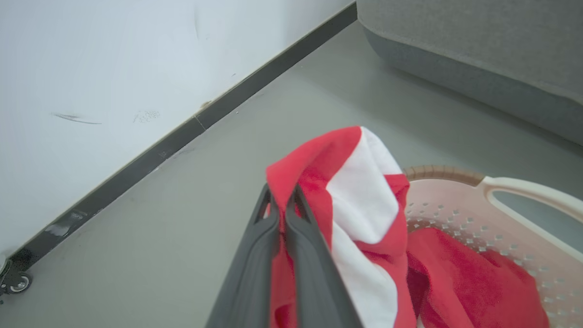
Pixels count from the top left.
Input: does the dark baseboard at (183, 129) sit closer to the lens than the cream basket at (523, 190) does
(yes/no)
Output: no
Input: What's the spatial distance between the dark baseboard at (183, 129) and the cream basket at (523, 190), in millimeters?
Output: 570 millimeters
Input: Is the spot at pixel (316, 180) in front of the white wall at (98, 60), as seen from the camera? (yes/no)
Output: yes
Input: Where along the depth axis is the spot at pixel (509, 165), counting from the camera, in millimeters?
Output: 363 millimeters
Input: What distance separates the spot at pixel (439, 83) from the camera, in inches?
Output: 16.4 inches
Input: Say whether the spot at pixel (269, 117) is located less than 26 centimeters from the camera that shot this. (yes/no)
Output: no
